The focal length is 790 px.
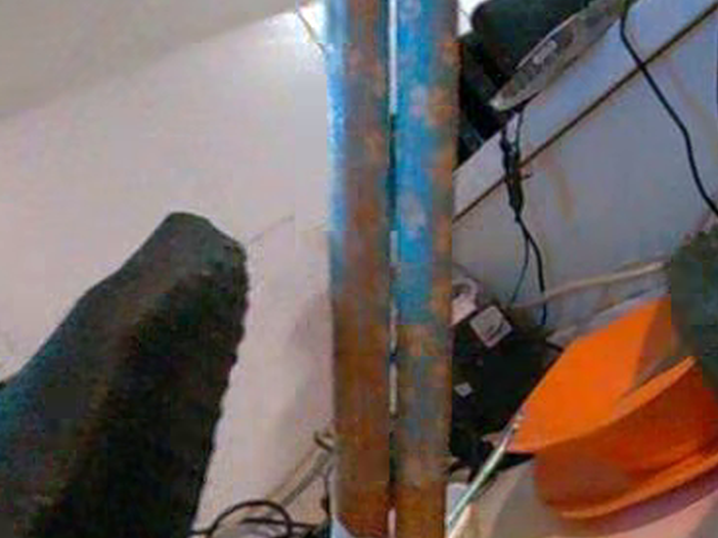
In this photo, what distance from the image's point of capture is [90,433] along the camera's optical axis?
66mm

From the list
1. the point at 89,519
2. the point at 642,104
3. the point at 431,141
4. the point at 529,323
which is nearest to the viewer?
the point at 89,519

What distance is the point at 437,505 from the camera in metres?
0.103

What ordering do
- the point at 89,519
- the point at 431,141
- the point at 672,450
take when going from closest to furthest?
the point at 89,519 < the point at 431,141 < the point at 672,450

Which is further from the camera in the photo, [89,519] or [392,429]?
[392,429]

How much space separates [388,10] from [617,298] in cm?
66.1

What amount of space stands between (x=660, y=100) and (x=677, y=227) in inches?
4.27

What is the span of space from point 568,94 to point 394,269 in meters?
0.567

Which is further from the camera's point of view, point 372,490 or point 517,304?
point 517,304

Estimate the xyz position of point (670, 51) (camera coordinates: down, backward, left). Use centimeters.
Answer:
(-15.3, -52.2, -21.9)

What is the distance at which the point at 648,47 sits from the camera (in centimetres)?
53.3

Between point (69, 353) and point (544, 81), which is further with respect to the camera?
point (544, 81)

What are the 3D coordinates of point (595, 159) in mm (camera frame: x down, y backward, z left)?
(-92, -635, -198)

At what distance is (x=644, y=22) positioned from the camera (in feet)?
1.720

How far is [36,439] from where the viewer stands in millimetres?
65

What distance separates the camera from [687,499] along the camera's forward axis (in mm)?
388

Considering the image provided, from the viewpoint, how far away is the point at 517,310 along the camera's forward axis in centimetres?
82.8

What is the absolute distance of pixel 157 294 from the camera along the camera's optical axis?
81 mm

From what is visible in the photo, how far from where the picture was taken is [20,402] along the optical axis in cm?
6.8

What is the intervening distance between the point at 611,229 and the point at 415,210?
0.613 meters

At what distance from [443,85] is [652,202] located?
22.44 inches

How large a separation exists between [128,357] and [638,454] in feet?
1.290

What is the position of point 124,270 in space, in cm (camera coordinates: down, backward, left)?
(0.0, -8.7, 2.5)
